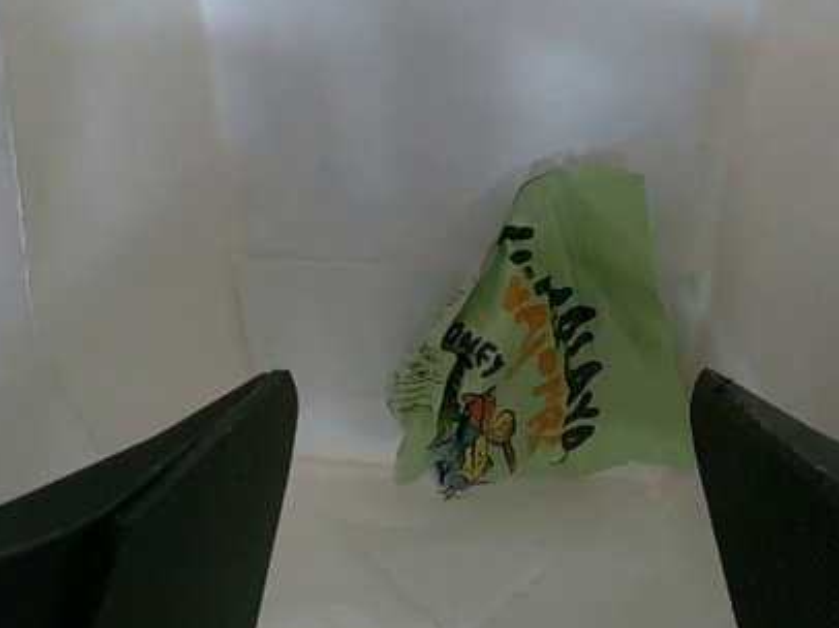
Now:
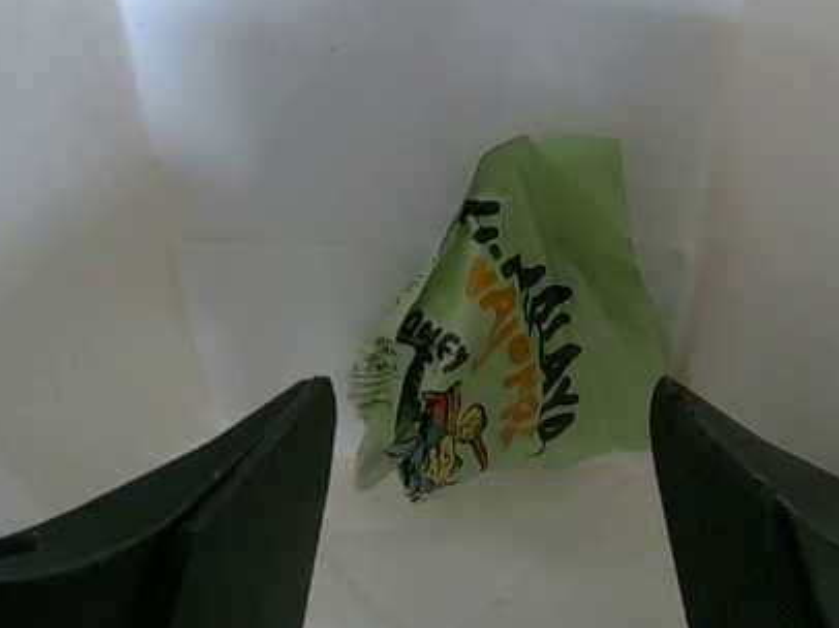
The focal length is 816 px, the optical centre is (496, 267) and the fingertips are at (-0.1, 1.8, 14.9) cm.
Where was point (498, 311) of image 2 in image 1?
[531, 325]
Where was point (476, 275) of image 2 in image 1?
[512, 292]
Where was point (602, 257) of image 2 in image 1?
[624, 280]
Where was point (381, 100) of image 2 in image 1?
[429, 135]
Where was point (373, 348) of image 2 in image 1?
[416, 356]
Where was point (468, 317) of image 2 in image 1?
[504, 328]
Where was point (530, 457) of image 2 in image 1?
[552, 464]
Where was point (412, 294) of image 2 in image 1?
[454, 308]
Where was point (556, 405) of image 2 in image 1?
[578, 417]
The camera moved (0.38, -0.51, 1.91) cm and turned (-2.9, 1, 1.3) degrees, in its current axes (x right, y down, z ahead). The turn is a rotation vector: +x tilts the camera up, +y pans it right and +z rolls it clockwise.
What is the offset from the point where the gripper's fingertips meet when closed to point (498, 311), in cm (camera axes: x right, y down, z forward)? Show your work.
Same point in image 1: (531, 325)
Lens distortion: small
Corrected for the turn = (531, 325) rotated by (2.9, -1, -1.3) degrees = (518, 283)
Shift in y = 283 - 311 = -28 px
Pixels from centre = 283 - 267 = 16 px
Depth = (focal length * move down - pixels from centre * move ahead) / shift = (816 * (-0.51) - 16 * 1.91) / (-28) = (-416.16 - 30.56) / (-28) = -446.72 / (-28) = 16.0 cm
Right of the camera = (x - centre x) * depth / focal length = (498 - 496) * 16.0 / 816 = 0.0 cm
Down from the camera = (y - centre y) * depth / focal length = (311 - 267) * 16.0 / 816 = 0.9 cm
From the fingertips = (right, down, depth) - fingertips = (0.0, 0.9, 16.0) - (-0.1, 1.8, 14.9) = (0.1, -0.9, 1.1) cm
Between the fingers? maybe
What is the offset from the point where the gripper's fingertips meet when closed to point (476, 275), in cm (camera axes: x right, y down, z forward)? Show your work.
Same point in image 1: (512, 292)
Lens distortion: small
Corrected for the turn = (512, 292) rotated by (2.9, -1, -1.3) degrees = (498, 250)
Shift in y = 250 - 275 = -25 px
Pixels from centre = 250 - 267 = -17 px
Depth = (focal length * move down - pixels from centre * move ahead) / shift = (816 * (-0.51) - (-17) * 1.91) / (-25) = (-416.16 - (-32.47)) / (-25) = -383.69 / (-25) = 15.3 cm
Right of the camera = (x - centre x) * depth / focal length = (476 - 496) * 15.3 / 816 = -0.4 cm
Down from the camera = (y - centre y) * depth / focal length = (275 - 267) * 15.3 / 816 = 0.1 cm
From the fingertips = (right, down, depth) - fingertips = (-0.4, 0.1, 15.3) - (-0.1, 1.8, 14.9) = (-0.3, -1.7, 0.4) cm
Between the fingers? no
